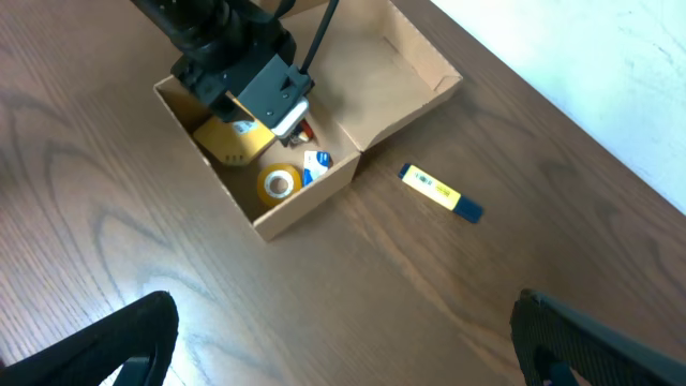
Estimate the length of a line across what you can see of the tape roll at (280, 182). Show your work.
Actual size: about 5.5 cm
Edges: (259, 194), (296, 169)
Size in the image = sqrt((296 - 259)^2 + (194 - 169)^2) = 45 px
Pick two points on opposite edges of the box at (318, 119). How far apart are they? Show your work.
Actual size: about 30.1 cm
Edges: (232, 200), (416, 28)
Size in the image = sqrt((416 - 232)^2 + (200 - 28)^2) = 252 px
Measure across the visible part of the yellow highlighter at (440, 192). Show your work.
Actual size: about 11.5 cm
Edges: (401, 169), (479, 216)
Size in the image = sqrt((479 - 401)^2 + (216 - 169)^2) = 91 px
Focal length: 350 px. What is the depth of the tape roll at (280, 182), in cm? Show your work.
Depth = focal length * actual size / size in the image = 350 * 5.5 / 45 = 42.8 cm
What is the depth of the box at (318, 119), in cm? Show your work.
Depth = focal length * actual size / size in the image = 350 * 30.1 / 252 = 41.8 cm
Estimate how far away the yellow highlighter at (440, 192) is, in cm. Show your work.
Depth = focal length * actual size / size in the image = 350 * 11.5 / 91 = 44.2 cm
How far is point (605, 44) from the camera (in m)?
0.422
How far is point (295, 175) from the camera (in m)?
0.433
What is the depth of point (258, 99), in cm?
31.3
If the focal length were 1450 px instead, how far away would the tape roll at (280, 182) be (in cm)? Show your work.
Depth = focal length * actual size / size in the image = 1450 * 5.5 / 45 = 177.2 cm
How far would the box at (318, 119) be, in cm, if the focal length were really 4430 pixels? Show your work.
Depth = focal length * actual size / size in the image = 4430 * 30.1 / 252 = 529.1 cm
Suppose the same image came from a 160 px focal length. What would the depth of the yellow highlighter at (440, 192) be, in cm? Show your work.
Depth = focal length * actual size / size in the image = 160 * 11.5 / 91 = 20.2 cm
